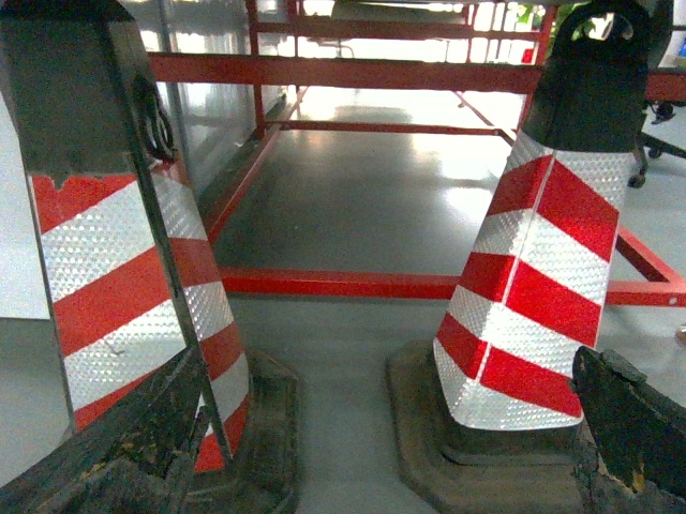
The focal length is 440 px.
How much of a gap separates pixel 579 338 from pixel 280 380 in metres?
0.486

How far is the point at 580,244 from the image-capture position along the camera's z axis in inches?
20.85

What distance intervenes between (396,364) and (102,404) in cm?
52.2

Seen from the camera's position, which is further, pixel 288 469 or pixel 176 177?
pixel 288 469

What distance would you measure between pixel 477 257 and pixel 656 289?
525 millimetres

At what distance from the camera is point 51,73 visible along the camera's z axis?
366mm

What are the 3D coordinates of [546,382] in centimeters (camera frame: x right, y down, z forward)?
(27.5, 16.4, 61.4)

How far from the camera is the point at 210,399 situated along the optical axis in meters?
0.514

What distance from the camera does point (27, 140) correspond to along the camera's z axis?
1.263 ft

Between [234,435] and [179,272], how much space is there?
0.268 m

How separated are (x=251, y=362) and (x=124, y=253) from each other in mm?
421

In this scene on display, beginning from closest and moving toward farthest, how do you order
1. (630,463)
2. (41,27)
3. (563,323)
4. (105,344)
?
(630,463)
(41,27)
(105,344)
(563,323)

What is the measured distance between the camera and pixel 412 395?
2.589 ft

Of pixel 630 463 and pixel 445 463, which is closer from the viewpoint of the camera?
pixel 630 463

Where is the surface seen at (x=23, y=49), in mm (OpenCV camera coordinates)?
(-273, -182, 357)

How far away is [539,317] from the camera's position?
57.1 cm

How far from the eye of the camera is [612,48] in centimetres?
45.2

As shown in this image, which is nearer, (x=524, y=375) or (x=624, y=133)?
(x=624, y=133)

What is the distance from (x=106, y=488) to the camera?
0.065 meters

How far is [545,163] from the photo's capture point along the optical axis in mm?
494

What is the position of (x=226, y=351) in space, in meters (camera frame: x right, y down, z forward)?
(-0.171, 0.114, 0.588)

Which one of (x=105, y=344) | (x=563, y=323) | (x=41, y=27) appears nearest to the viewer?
(x=41, y=27)

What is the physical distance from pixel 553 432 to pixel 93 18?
75.9 cm
